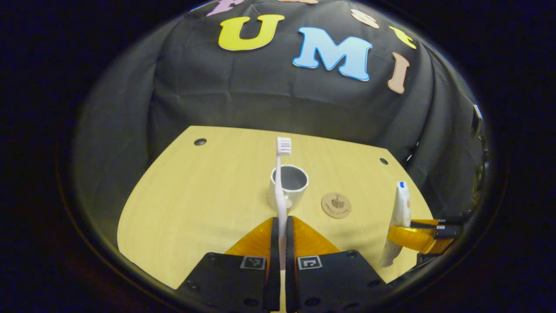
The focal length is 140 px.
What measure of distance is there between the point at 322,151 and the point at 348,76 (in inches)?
16.93

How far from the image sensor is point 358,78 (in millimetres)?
469

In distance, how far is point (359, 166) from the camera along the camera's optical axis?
0.468 meters

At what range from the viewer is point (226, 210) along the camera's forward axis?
11.03 inches

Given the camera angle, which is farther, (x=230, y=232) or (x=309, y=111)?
(x=309, y=111)

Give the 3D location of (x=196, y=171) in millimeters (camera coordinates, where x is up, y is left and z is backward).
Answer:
(-37, 246, -368)

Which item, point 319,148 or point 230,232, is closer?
point 230,232

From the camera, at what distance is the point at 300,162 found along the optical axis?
0.449 meters

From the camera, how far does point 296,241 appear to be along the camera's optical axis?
90mm

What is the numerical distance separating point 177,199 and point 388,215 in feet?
1.973

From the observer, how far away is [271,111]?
2.003ft

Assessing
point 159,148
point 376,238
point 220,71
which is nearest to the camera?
point 376,238

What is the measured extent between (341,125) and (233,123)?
21.46 inches

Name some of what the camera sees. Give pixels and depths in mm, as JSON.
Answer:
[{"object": "toothbrush", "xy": [281, 210], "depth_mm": 126}, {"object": "desktop", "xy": [182, 208], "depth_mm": 261}]

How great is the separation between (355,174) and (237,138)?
47.5 centimetres

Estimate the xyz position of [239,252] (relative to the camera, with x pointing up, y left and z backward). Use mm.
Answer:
(-73, 27, -73)

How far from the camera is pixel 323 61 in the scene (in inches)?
17.11

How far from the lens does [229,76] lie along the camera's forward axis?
49.5 cm
